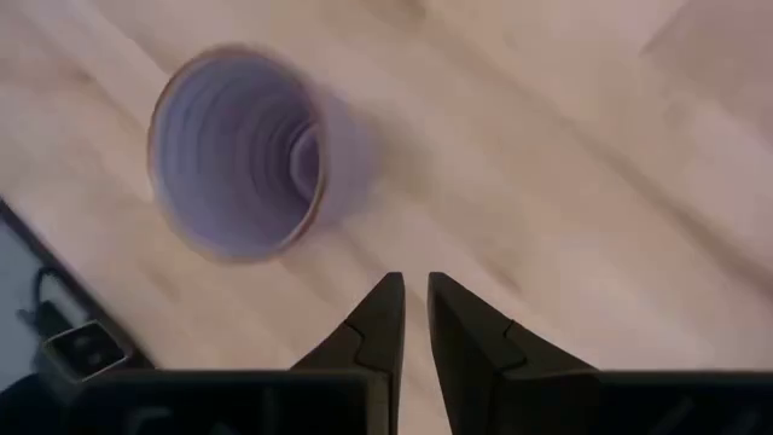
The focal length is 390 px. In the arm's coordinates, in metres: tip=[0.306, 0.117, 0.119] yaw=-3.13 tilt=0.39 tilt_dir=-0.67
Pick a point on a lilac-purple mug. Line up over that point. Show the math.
Lilac-purple mug: pixel (261, 162)
Spot straight below the gripper: (470, 226)
Offset right in the picture: about -0.117 m
Offset up in the picture: about 0.037 m
Picture right, in the arm's axes = (cos(yaw), sin(yaw)) = (cos(-3.13), sin(-3.13)) = (-1.000, -0.012)
Picture up, in the arm's axes = (-sin(yaw), cos(yaw)) = (0.012, -1.000)
Move = offset right * picture right + offset up * picture up = -0.117 * (-1.000, -0.012) + 0.037 * (0.012, -1.000) = (0.117, -0.036) m
New position = tip + move = (0.306, 0.117) + (0.117, -0.036) = (0.423, 0.081) m
Length of the move = sqrt(0.117^2 + (-0.036)^2) = 0.122 m
Lined up to begin with (within 0.02 m)? 0.122 >= 0.02, so no
